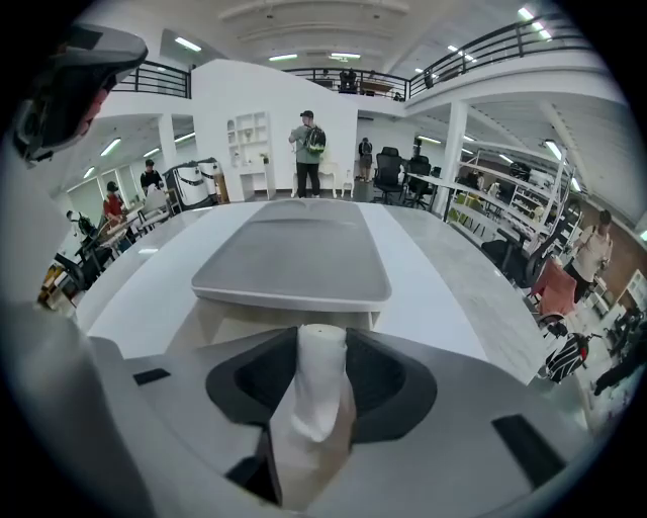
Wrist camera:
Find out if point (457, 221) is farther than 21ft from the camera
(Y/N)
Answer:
N.
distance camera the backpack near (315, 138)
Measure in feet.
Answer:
7.2ft.
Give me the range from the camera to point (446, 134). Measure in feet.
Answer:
11.9ft.
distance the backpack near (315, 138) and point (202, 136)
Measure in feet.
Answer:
9.5ft.
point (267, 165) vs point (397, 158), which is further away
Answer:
Point (267, 165).
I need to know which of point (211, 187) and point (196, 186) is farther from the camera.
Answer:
Point (211, 187).
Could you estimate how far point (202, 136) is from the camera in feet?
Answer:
8.1ft.
